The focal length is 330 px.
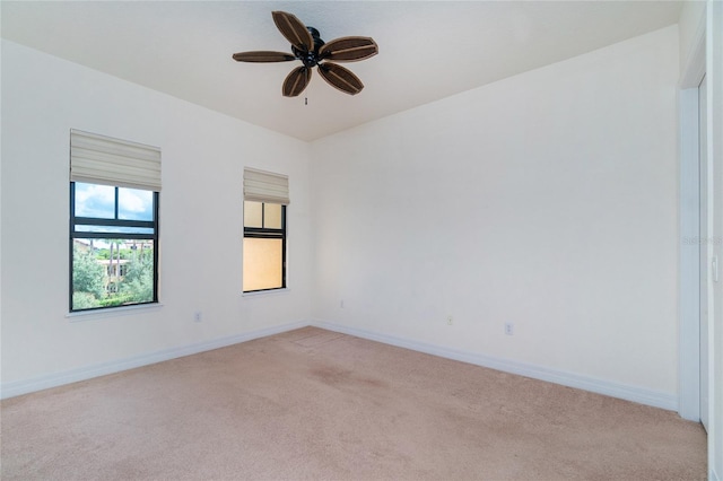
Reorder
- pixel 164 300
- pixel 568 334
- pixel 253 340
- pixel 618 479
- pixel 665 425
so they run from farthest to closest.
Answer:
pixel 253 340
pixel 164 300
pixel 568 334
pixel 665 425
pixel 618 479

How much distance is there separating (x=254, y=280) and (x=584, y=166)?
3815 mm

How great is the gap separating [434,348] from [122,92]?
13.3 feet

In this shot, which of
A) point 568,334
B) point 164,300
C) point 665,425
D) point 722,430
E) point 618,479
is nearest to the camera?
point 722,430

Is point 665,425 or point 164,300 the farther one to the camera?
point 164,300

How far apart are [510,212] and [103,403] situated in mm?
3690

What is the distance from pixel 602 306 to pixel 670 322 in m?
0.41

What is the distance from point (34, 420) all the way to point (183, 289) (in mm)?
1559

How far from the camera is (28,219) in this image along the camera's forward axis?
8.72ft

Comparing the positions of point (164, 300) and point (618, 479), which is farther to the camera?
point (164, 300)

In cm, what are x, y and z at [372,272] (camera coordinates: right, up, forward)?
(14, -41, 423)

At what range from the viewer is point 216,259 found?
3889 millimetres

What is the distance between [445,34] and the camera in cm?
249

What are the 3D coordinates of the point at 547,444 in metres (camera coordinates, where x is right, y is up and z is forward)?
(1.11, -1.21, 1.97)

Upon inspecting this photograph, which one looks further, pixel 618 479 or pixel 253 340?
pixel 253 340

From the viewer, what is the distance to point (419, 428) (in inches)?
84.2

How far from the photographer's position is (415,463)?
1.79m

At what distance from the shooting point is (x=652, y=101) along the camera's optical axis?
2.48m

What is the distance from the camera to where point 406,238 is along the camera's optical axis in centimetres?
389

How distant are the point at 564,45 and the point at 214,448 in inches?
148

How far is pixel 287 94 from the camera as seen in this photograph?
9.21 feet

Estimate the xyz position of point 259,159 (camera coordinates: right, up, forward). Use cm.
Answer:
(-135, 106, 436)

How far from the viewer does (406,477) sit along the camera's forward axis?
5.52 ft
